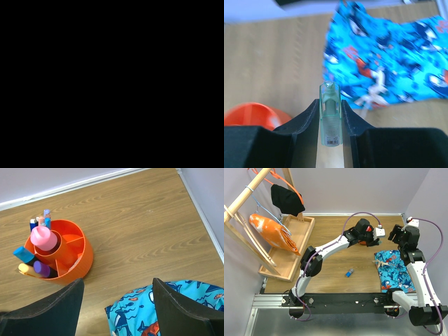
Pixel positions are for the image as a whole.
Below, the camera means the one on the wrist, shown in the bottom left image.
range to the orange pot at x=82, y=259 from gripper tips: 230 millimetres
